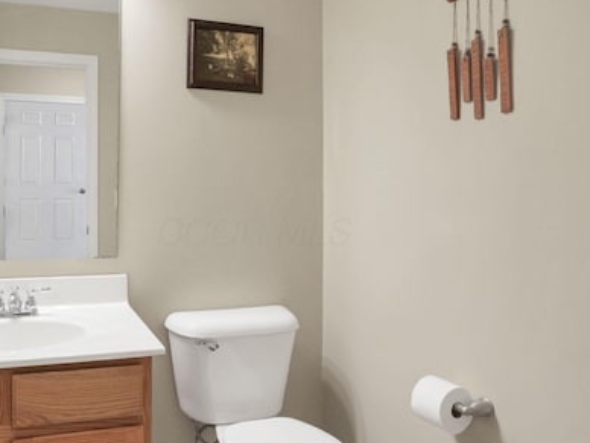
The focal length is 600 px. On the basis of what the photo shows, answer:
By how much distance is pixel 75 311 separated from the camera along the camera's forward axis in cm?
200

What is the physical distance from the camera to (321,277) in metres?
2.49

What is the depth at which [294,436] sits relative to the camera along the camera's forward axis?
183 centimetres

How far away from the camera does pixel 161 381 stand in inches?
87.5

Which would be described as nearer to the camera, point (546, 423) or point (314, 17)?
point (546, 423)

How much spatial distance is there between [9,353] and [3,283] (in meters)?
0.60

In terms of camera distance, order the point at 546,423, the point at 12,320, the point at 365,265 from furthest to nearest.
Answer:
1. the point at 365,265
2. the point at 12,320
3. the point at 546,423

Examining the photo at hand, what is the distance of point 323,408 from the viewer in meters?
2.49

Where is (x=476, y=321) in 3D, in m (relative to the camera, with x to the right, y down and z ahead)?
(0.49, 0.27, 1.67)

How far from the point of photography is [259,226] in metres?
2.37

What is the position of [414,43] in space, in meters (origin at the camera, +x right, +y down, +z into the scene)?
(0.37, -0.56, 1.92)

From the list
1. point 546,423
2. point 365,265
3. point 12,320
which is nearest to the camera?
point 546,423

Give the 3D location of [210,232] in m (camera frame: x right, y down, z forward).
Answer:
(-0.33, 0.04, 2.29)

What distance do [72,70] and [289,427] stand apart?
1.42m

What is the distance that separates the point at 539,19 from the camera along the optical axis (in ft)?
4.81

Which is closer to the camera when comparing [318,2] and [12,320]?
[12,320]

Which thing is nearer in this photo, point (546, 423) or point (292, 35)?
point (546, 423)

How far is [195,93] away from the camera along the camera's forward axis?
2266 mm

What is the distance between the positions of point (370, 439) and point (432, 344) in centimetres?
54

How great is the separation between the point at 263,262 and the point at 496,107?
1109 millimetres

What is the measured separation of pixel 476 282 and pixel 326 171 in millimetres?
950

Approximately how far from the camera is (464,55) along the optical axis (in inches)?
66.4

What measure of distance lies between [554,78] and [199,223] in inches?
51.9
